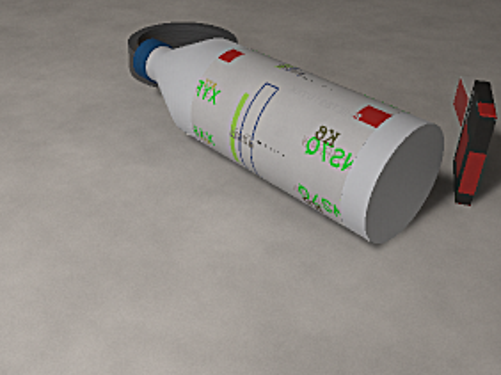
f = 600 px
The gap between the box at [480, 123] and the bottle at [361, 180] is 20 millimeters.
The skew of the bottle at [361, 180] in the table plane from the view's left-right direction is 45 degrees.
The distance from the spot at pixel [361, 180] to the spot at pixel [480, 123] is 86 millimeters.
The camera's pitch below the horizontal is 35 degrees.
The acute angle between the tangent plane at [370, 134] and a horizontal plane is 29 degrees.
